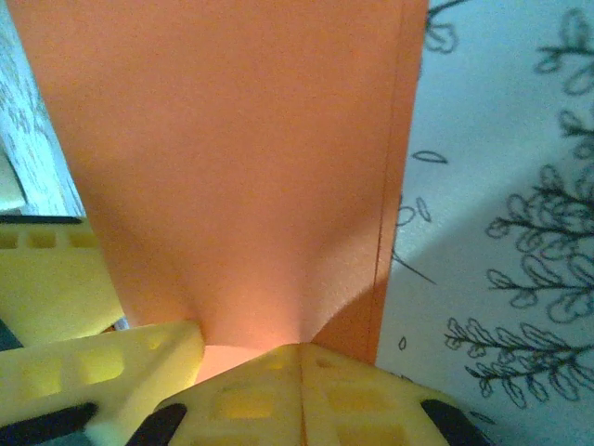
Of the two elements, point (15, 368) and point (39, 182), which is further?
point (39, 182)

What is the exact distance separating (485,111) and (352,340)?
5.2cm

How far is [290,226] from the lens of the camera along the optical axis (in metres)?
0.074

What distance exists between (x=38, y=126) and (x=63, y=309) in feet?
0.509

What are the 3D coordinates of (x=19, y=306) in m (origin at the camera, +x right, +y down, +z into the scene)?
(-0.092, 0.027, 0.118)

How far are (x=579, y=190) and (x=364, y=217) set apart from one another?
0.098 feet

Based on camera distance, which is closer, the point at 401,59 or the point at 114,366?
the point at 401,59

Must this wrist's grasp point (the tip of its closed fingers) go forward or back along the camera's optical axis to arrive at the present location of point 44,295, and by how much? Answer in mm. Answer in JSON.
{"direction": "forward", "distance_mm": 27}

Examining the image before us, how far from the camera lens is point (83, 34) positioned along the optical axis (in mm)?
79

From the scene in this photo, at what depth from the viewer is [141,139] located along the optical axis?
0.085 m

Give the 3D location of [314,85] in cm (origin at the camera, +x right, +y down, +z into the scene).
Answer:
(0.2, -2.2, 5.7)

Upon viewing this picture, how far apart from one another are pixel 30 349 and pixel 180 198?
5.0 centimetres

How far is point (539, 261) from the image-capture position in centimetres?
4.5

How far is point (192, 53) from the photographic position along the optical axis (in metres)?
0.068

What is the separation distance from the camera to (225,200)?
81 millimetres

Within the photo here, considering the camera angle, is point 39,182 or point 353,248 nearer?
point 353,248

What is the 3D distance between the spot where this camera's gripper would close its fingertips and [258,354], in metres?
0.016

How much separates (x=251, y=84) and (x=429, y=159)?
34 mm

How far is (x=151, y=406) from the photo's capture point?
8.7 centimetres

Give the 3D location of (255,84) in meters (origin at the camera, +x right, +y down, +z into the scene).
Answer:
(-0.008, -0.024, 0.064)

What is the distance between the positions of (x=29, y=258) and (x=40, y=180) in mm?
224

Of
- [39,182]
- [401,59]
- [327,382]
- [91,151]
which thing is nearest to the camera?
[401,59]

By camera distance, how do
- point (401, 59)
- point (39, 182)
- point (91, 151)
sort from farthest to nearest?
point (39, 182)
point (91, 151)
point (401, 59)

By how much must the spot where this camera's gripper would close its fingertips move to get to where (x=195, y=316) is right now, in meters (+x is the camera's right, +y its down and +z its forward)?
(-0.032, -0.008, 0.015)

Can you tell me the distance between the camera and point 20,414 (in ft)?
0.235

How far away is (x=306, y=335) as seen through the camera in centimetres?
8.6

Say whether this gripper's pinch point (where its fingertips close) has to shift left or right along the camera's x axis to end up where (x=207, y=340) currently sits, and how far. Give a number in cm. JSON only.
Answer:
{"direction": "left", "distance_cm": 3.0}
